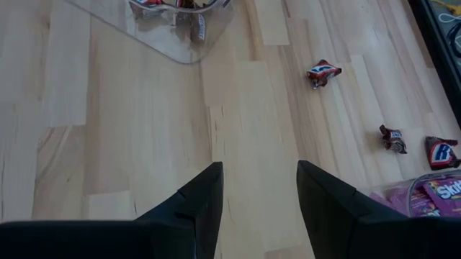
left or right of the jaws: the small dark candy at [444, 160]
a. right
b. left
a. right
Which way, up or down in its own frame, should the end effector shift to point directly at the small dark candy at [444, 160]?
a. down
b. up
a. down
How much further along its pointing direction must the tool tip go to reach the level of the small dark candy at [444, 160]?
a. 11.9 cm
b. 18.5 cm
b. 18.5 cm
